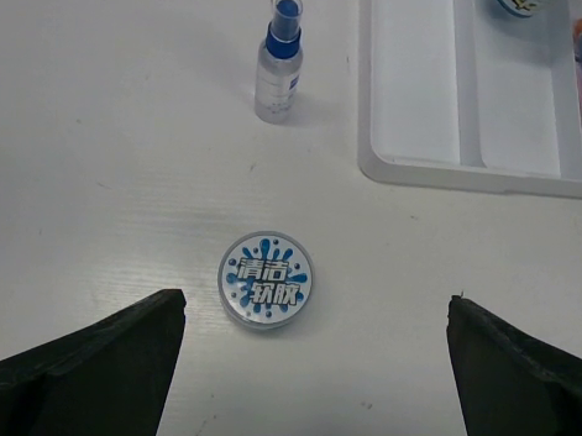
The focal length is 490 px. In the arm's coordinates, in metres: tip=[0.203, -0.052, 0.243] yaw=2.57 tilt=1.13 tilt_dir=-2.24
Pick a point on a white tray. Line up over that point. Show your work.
White tray: pixel (471, 106)
Spot straight below the gripper: (261, 341)
Error right in the picture ~ 0.173 m
Error up in the picture ~ 0.205 m
Picture right, in the arm's axes = (cos(yaw), sin(yaw)) = (cos(2.57), sin(2.57)) = (-0.841, 0.541)
Picture up, in the arm's axes = (-sin(yaw), cos(yaw)) = (-0.541, -0.841)
Move = error right * picture right + error up * picture up = 0.173 * (-0.841, 0.541) + 0.205 * (-0.541, -0.841) = (-0.256, -0.079) m
New position = tip + move = (0.203, -0.052) + (-0.256, -0.079) = (-0.053, -0.131) m
Distance to move = sqrt((-0.256)**2 + (-0.079)**2) = 0.268 m
Lined up to begin with (within 0.02 m)? 0.268 >= 0.02, so no
